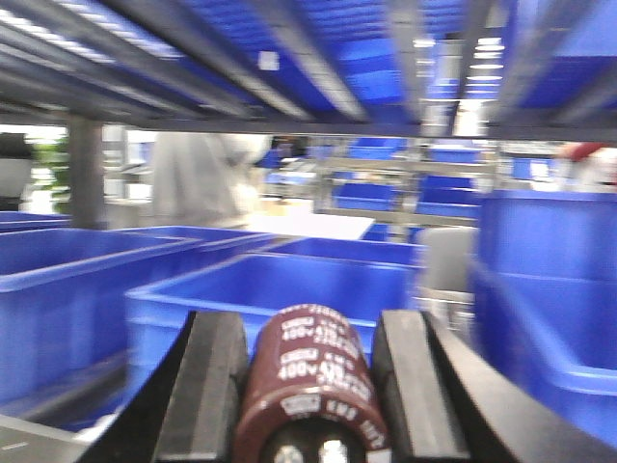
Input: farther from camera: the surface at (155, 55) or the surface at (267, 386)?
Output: The surface at (155, 55)
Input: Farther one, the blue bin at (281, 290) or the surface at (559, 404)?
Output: The blue bin at (281, 290)
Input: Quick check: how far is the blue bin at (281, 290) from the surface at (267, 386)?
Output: 30.8 inches
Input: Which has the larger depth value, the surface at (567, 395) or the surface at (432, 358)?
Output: The surface at (567, 395)
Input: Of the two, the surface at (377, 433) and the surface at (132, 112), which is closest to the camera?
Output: The surface at (377, 433)
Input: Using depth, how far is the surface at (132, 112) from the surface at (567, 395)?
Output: 45.4 inches
